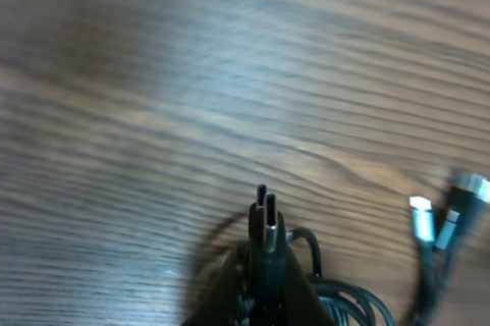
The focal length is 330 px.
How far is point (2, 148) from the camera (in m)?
0.132
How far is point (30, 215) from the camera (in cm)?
13.9
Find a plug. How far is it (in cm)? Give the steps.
Location: (471, 193)
Edges: (437, 249), (481, 177)
Size in pixels = √((481 − 437)² + (249 − 177)²) = 84 px
True size ≈ 5.9 cm
Distance from the camera = focal length × true size ÷ size in pixels = 330 × 5.9 ÷ 84 = 23.2 cm
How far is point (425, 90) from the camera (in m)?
0.198
